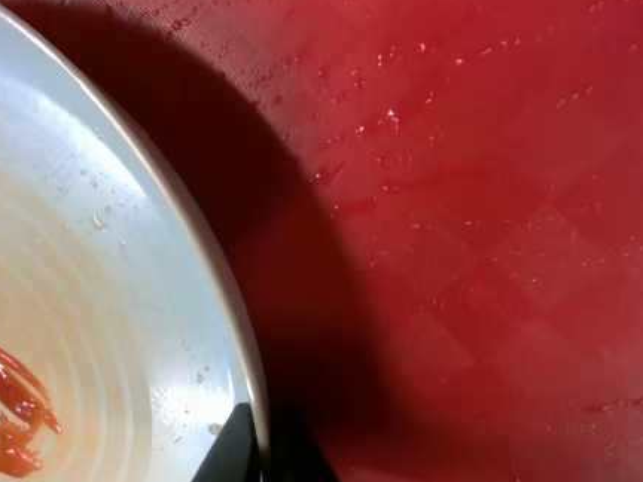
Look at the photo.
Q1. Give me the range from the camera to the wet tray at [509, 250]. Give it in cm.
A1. 8.4 cm

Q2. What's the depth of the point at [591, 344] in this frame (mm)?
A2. 84 mm

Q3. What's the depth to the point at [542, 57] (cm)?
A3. 7.8 cm

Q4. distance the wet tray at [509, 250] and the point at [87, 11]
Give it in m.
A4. 0.094 m

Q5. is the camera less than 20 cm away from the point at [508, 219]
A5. Yes

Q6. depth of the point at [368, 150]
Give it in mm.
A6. 87 mm

